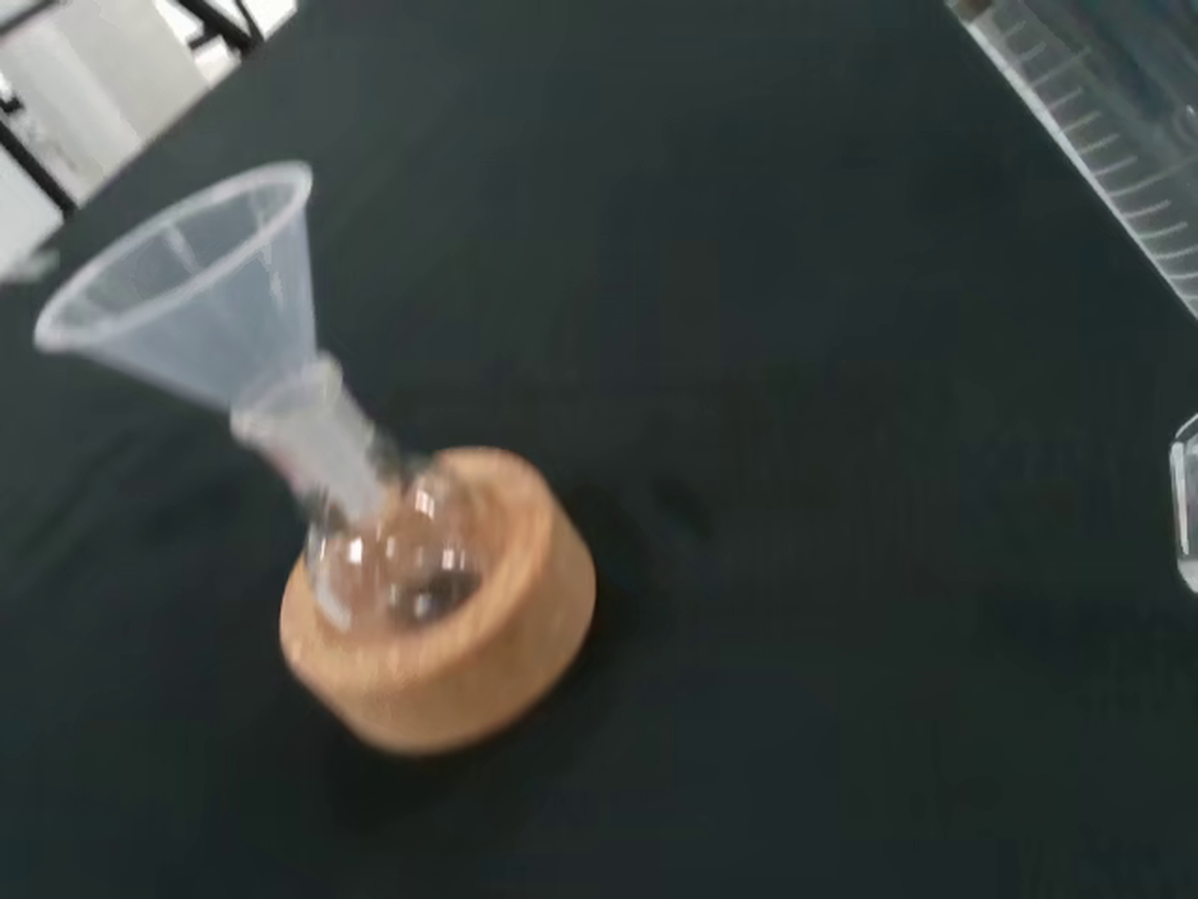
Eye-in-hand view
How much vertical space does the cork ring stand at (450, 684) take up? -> 3.3 centimeters.
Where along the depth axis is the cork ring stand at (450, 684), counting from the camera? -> 27.3 centimeters.
